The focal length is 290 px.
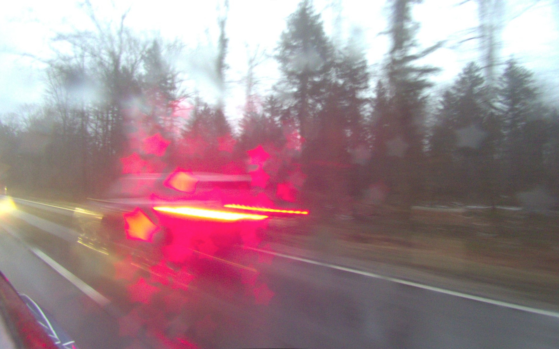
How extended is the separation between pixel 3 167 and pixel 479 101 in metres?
98.8

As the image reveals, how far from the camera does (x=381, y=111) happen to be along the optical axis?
16.5 m

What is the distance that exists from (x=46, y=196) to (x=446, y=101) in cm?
4815

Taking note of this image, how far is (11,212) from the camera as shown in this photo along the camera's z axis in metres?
15.1

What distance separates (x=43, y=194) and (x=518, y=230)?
174 ft

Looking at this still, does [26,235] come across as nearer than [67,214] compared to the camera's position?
Yes

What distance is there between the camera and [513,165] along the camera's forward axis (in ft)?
32.8

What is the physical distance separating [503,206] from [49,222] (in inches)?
733

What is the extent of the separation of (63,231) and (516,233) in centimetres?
1814

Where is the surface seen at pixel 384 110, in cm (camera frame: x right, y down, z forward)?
(610, -340, 1620)

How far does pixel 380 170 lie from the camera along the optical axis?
53.6ft

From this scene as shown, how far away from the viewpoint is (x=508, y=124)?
1249 cm

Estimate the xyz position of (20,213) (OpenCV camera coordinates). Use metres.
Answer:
(-12.66, 1.92, 14.45)

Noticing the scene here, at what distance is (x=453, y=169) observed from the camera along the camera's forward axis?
12.4 m

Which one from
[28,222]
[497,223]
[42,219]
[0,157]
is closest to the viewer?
[28,222]

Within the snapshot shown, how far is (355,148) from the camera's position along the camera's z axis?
16.1 m

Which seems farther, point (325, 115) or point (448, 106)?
point (325, 115)

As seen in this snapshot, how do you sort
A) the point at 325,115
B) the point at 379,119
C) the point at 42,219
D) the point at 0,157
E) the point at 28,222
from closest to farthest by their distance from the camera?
1. the point at 28,222
2. the point at 42,219
3. the point at 379,119
4. the point at 325,115
5. the point at 0,157

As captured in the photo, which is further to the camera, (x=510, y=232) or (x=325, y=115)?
(x=325, y=115)

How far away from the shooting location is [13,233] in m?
8.40

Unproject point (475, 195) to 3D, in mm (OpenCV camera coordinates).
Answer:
(7084, 758, 10272)

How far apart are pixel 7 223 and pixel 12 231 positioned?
7.37ft

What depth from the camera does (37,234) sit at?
821 cm
